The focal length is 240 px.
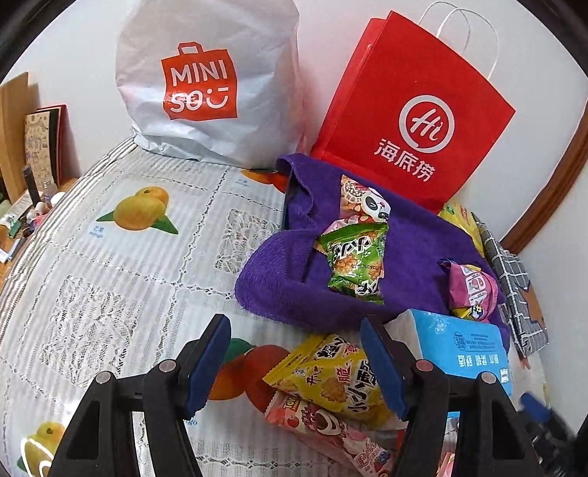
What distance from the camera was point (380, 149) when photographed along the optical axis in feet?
0.960

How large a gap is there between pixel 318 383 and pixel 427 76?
33.6 cm

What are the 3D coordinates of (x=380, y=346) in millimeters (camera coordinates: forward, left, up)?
(85, -35, -43)

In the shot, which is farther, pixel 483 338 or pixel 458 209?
pixel 458 209

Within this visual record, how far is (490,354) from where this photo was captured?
13.8 cm

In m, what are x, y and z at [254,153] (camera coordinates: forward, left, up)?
(0.280, 0.049, 0.106)

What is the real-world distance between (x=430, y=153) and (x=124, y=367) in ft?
1.318

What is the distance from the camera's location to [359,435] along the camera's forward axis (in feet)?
0.363

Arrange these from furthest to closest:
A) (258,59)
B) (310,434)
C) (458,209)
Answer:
1. (458,209)
2. (258,59)
3. (310,434)

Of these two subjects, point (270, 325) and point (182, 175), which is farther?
point (182, 175)

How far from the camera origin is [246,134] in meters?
0.252

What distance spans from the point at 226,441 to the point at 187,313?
93mm

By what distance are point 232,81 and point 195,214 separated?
5.74 inches

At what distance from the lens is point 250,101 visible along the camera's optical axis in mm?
220

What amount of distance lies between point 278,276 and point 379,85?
25.2 centimetres

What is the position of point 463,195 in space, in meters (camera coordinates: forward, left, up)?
(0.457, -0.403, 0.112)

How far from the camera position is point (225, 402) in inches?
4.65

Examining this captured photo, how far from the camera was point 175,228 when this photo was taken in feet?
0.649

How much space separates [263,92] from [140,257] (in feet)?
0.648

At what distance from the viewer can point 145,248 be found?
17.3 cm

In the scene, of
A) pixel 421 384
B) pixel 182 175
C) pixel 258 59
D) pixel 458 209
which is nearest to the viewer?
pixel 421 384

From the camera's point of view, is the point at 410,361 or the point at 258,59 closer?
the point at 410,361

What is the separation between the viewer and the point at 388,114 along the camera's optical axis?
0.842 ft
